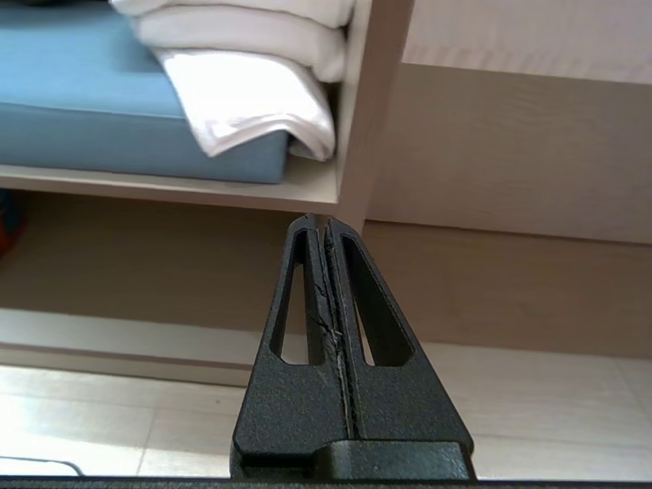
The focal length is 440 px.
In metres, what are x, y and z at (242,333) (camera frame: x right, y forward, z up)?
(-0.150, 0.788, -0.160)

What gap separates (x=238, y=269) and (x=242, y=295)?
67mm

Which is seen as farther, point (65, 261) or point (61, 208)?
point (61, 208)

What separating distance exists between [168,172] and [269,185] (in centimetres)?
12.6

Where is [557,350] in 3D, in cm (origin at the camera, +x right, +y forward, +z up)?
(46.7, 92.9, -21.5)

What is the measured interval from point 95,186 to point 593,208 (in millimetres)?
1112

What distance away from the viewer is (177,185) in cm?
52.6

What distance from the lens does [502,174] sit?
1053 millimetres

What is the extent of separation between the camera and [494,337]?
0.931 metres

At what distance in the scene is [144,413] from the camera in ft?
2.500

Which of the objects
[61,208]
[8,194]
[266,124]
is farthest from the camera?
[61,208]

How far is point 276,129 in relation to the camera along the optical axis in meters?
0.496

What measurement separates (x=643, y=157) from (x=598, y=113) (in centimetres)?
17.7

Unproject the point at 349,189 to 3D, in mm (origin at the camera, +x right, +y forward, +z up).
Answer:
(27, 522, 65)

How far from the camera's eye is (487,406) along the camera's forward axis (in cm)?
82.6

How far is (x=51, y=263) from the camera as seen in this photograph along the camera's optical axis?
85.7cm

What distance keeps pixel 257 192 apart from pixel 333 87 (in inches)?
7.91

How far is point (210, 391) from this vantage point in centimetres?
78.8

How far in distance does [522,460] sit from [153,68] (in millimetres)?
830

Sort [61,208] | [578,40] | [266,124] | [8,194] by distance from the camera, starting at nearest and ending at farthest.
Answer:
1. [578,40]
2. [266,124]
3. [8,194]
4. [61,208]

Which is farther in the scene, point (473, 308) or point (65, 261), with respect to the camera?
point (473, 308)

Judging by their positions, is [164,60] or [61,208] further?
[61,208]

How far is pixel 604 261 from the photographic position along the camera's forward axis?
1.119 metres
